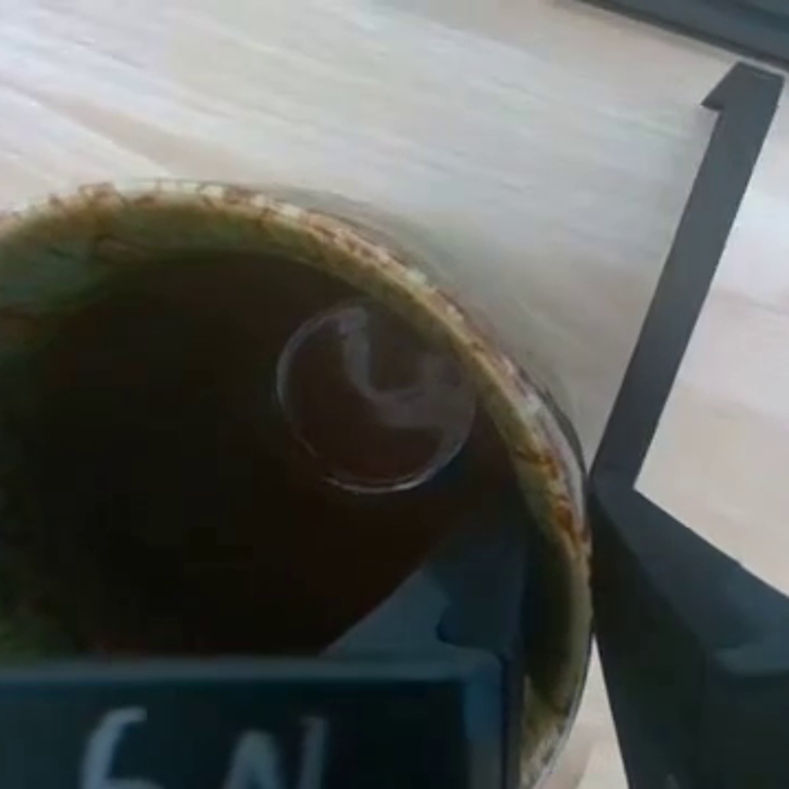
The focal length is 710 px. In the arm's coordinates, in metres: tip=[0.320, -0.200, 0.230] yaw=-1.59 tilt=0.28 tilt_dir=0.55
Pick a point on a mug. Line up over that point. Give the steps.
Mug: at (110, 482)
Spot straight below the gripper: (571, 517)
Gap right in the picture ≈ -0.086 m
Gap up in the picture ≈ 0.000 m
Picture right, in the arm's axes = (cos(yaw), sin(yaw)) = (cos(-1.59), sin(-1.59)) = (-0.019, -1.000)
Picture up, in the arm's axes = (-sin(yaw), cos(yaw)) = (1.000, -0.019)
Move = gap right × picture right + gap up × picture up = -0.086 × (-0.019, -1.000) + 0.000 × (1.000, -0.019) = (0.002, 0.086) m
Goal = tip + move = (0.320, -0.200) + (0.002, 0.086) = (0.322, -0.114) m
Length of the move = √(0.002² + 0.086²) = 0.086 m
Lined up before the move (within 0.02 m)? 0.086 ≥ 0.02, so no
